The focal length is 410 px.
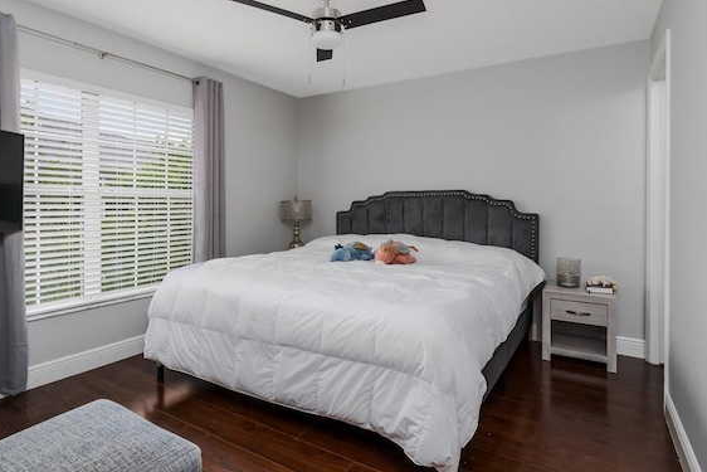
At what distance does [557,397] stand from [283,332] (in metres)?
1.80

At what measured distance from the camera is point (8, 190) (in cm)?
241

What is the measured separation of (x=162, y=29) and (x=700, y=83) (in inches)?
130

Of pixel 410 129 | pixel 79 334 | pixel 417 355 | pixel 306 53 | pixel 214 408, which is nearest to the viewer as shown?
pixel 417 355

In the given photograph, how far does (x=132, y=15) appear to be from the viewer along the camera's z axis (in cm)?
284

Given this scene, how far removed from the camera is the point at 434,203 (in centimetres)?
407

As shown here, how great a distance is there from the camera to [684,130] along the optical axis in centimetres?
203

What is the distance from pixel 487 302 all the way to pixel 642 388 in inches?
58.0

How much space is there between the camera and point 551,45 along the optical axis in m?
3.40

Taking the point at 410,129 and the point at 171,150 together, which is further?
the point at 410,129

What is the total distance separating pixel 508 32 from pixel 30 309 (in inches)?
155

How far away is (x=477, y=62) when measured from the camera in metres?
3.77

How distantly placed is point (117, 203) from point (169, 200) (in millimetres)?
464

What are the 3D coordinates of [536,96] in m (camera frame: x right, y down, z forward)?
(1.62, -1.24, 3.69)

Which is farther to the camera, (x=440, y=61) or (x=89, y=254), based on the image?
(x=440, y=61)

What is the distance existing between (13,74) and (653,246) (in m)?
4.54

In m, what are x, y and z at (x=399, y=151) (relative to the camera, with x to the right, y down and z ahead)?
(0.49, -0.90, 4.41)

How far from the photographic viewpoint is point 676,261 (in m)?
2.22

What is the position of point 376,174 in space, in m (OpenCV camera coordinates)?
(0.26, -0.68, 4.57)

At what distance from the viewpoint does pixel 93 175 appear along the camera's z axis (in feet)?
10.0

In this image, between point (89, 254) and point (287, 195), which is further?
point (287, 195)

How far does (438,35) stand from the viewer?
320 centimetres

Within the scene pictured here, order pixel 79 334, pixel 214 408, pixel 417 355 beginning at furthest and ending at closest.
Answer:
pixel 79 334
pixel 214 408
pixel 417 355
